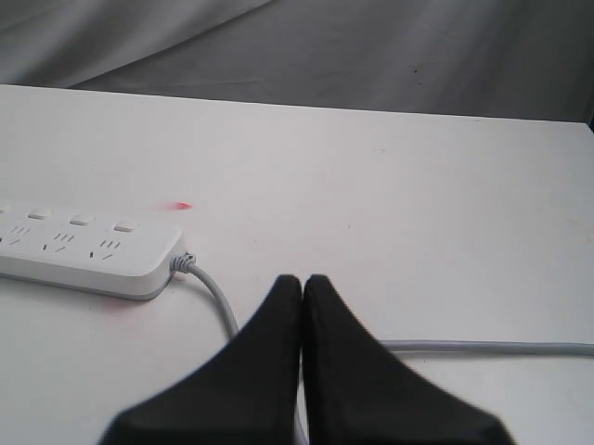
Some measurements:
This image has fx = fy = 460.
find the forward offset of the power strip from the fingertips along the tool axis
Roughly is fine. Answer in a sentence.

The forward distance from the fingertips along the gripper's axis to the power strip is 22 cm.

Before grasping the power strip, should you move the gripper right? Reply YES or NO.

NO

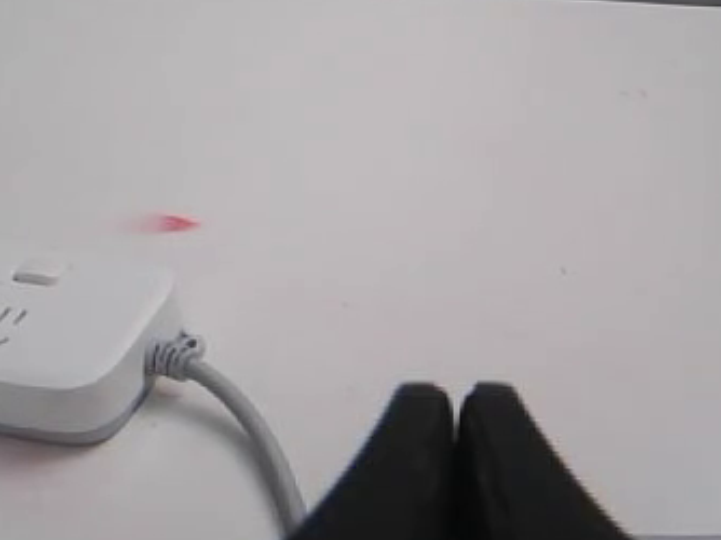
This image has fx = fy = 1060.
find the forward offset of the power strip from the fingertips along the tool axis
Roughly is fine. Answer in a sentence.

The forward distance from the fingertips along the gripper's axis to the power strip is 22 cm.

Before grasping the power strip, should you move the gripper right? Reply YES or NO.

NO

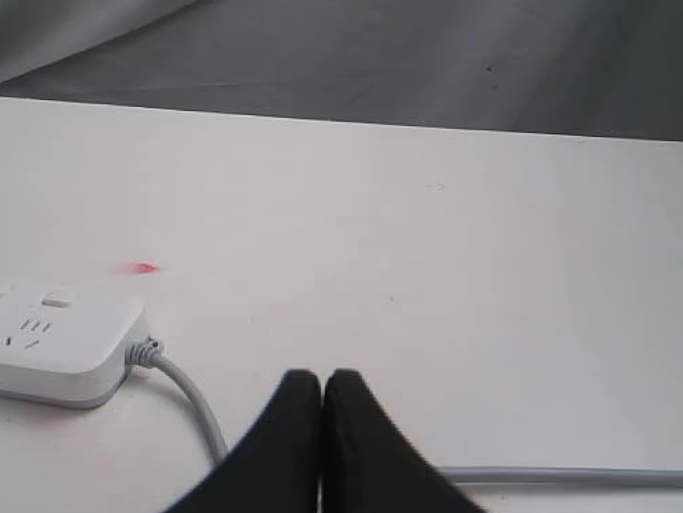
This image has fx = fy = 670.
find the forward offset of the power strip from the fingertips along the tool axis
Roughly is fine. Answer in a sentence.

The forward distance from the fingertips along the gripper's axis to the power strip is 22 cm.

Before grasping the power strip, should you move the gripper right? Reply YES or NO.

NO

